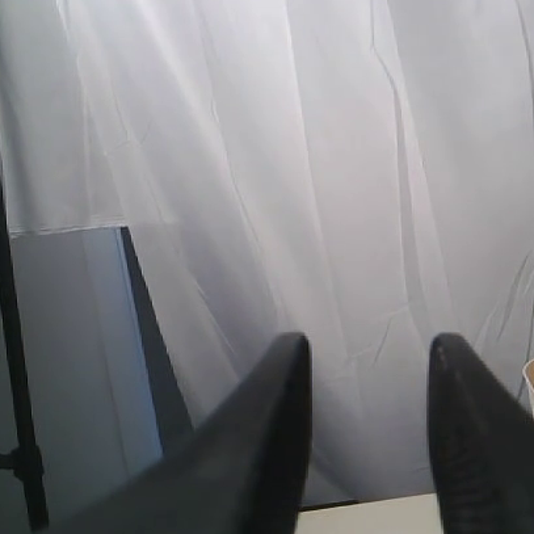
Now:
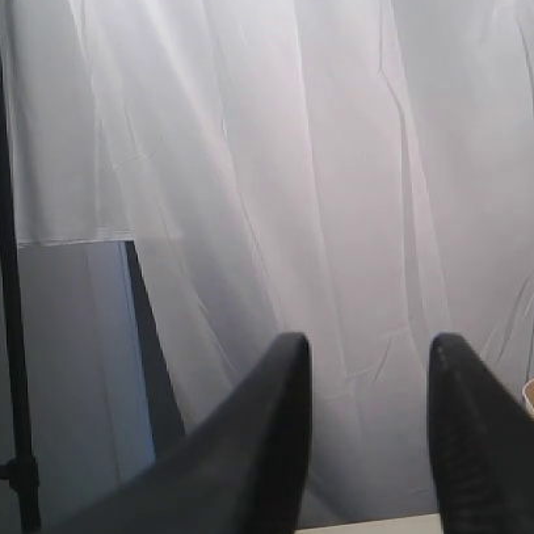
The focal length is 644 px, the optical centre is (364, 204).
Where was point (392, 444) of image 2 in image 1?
[395, 422]
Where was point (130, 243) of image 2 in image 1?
[125, 229]
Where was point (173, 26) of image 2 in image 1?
[158, 6]
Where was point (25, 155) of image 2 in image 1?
[13, 143]
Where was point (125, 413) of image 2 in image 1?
[128, 397]
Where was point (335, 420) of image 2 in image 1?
[336, 401]
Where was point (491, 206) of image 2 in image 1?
[489, 184]
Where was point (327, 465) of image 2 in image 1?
[330, 444]
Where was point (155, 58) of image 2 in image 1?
[141, 40]
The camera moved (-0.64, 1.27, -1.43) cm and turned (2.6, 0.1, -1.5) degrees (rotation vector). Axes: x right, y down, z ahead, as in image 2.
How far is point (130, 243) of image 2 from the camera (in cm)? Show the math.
Same point in image 1: (125, 229)
Lens distortion: small
With the camera's turn undone = (125, 229) rotated by (-2.6, -0.1, 1.5) degrees = (122, 252)
Disparity in y = 252 - 243 = 9 px, too small to triangulate
Depth ~ 96.3 cm
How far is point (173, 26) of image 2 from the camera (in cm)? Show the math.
Same point in image 1: (158, 6)
Lens distortion: small
With the camera's turn undone = (158, 6) rotated by (-2.6, -0.1, 1.5) degrees = (164, 32)
Disparity in x = 164 - 173 = -9 px, too small to triangulate
Depth ~ 83.6 cm
